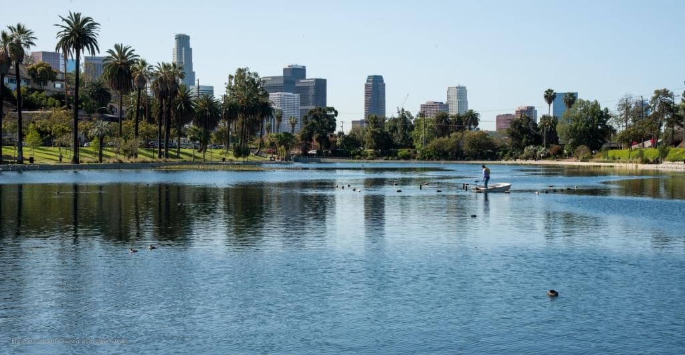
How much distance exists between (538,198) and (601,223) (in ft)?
62.8

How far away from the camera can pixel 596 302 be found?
18.1m

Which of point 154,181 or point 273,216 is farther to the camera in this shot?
point 154,181

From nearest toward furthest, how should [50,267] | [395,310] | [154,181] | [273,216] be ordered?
[395,310] < [50,267] < [273,216] < [154,181]

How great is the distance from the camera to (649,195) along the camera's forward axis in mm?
58125

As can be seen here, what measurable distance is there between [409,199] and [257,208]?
15.0 meters

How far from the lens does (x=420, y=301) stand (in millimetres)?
17984

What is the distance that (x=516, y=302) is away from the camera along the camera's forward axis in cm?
1794

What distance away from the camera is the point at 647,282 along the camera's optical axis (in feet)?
67.5

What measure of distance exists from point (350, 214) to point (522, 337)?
89.2 feet

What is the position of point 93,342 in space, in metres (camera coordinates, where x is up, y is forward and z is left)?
(-3.59, 14.40, 5.42)

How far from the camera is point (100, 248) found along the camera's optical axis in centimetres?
2619

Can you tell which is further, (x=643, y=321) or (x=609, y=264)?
(x=609, y=264)

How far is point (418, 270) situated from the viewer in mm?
22234

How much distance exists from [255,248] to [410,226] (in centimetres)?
1074

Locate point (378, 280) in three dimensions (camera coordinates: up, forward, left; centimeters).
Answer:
(-322, 2073, -114)

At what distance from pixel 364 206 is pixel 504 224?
1357 centimetres

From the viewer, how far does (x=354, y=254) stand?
25391 mm

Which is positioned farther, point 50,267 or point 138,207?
point 138,207

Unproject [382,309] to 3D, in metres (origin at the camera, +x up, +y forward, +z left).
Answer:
(-3.42, 17.16, -1.03)

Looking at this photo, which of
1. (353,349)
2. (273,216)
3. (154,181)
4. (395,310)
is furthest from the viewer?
(154,181)

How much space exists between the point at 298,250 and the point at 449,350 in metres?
13.0

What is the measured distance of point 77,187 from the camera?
61.9 m
